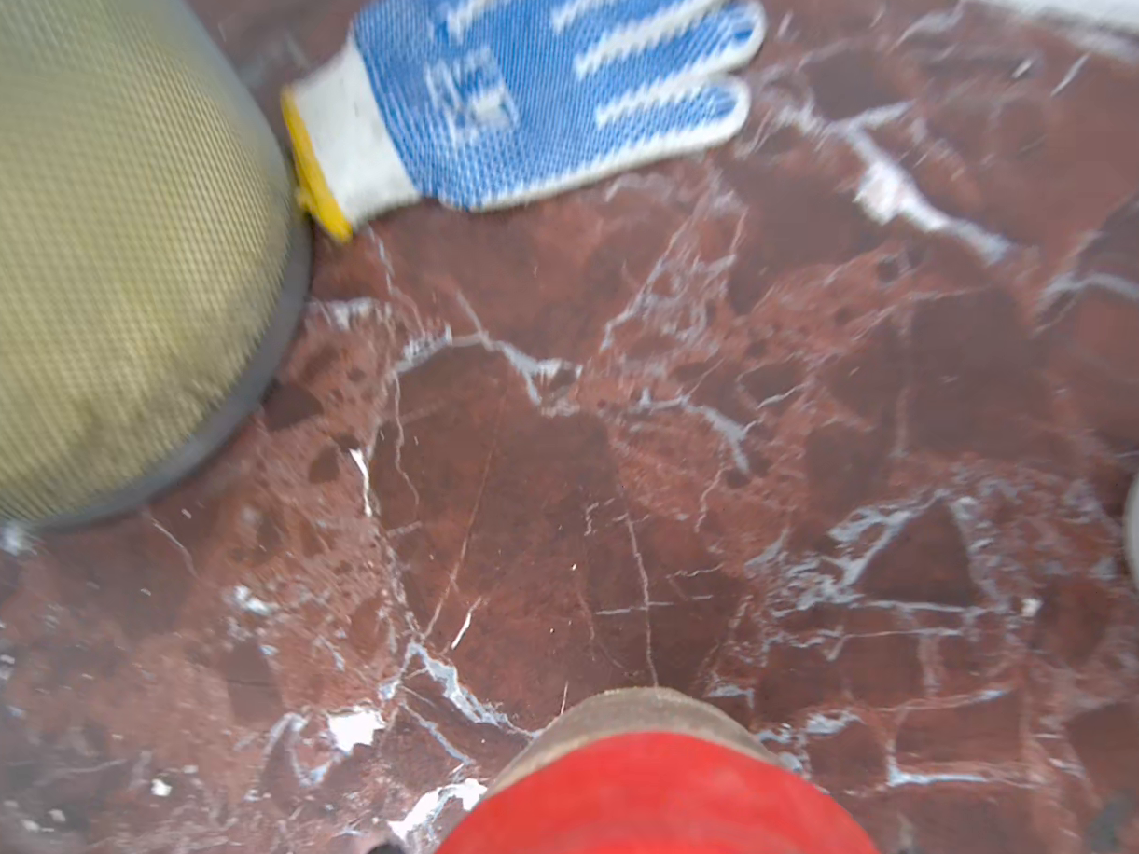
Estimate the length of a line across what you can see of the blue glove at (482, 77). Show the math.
Physical size ≈ 21.7 cm
Opposite edges: (286, 119), (763, 19)
Size in pixels = √((763 - 286)² + (119 - 19)²) = 487 px
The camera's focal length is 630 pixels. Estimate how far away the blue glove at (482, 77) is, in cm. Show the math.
Depth = focal length × physical size / size in pixels = 630 × 21.7 / 487 = 28.1 cm
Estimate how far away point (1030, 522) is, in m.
0.232
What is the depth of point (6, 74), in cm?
15.6
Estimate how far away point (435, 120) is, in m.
0.280
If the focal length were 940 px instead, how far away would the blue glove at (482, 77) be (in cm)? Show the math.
Depth = focal length × physical size / size in pixels = 940 × 21.7 / 487 = 41.9 cm
